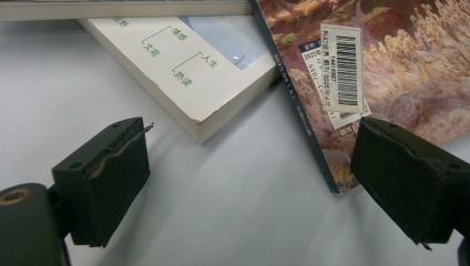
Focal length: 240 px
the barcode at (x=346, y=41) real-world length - 1.2 inches
